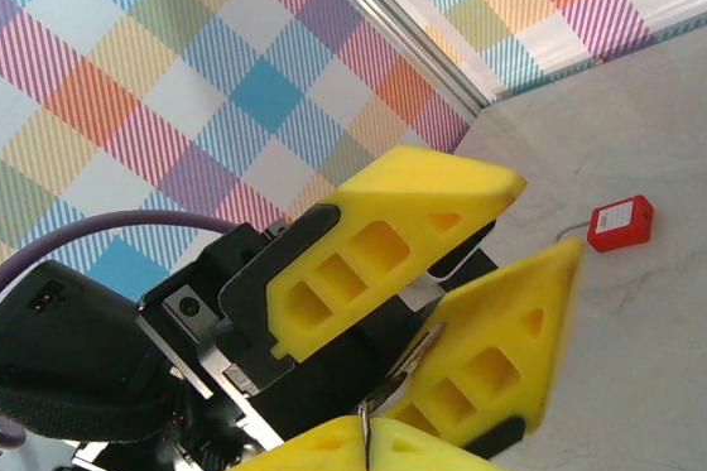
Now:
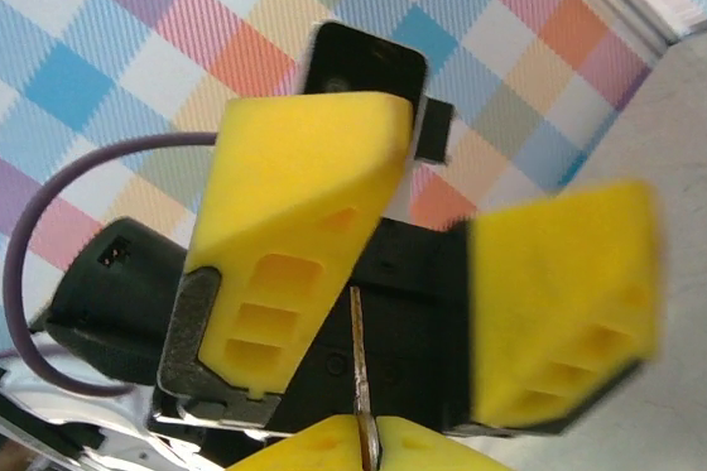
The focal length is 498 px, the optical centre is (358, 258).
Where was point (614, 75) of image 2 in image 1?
[441, 130]
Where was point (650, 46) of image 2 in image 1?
[468, 107]
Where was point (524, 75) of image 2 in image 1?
[365, 126]
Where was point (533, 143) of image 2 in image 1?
hidden
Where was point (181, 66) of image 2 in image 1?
[9, 98]
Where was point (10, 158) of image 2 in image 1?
out of view
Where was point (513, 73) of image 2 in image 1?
[354, 124]
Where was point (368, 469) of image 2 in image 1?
on the gripper
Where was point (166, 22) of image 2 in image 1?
out of view
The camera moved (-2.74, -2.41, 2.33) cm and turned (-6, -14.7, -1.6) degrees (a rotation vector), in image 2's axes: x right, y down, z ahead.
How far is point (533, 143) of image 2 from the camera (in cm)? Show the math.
Same point in image 1: hidden, so can't triangulate
Estimated depth ≈ 77.8 cm
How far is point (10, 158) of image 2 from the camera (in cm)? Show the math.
Same point in image 1: out of view, so can't triangulate
Estimated depth ≈ 66.8 cm
